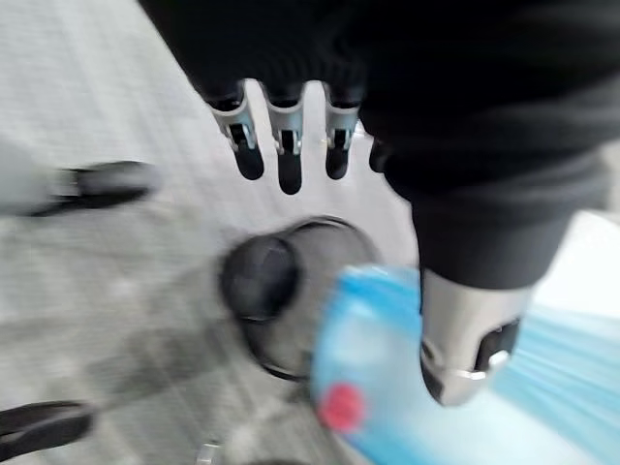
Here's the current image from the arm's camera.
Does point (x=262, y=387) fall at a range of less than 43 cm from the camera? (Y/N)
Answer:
N
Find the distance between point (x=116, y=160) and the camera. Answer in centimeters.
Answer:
The camera is 48.7 cm from point (x=116, y=160).
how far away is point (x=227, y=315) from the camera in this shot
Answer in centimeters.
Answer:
Looks like 57.1 cm.
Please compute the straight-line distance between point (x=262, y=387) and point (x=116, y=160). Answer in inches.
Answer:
Roughly 19.6 in in a straight line.
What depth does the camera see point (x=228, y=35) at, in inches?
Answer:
2.3 in from the camera.
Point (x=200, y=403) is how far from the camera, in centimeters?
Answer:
Approximately 55.1 cm.
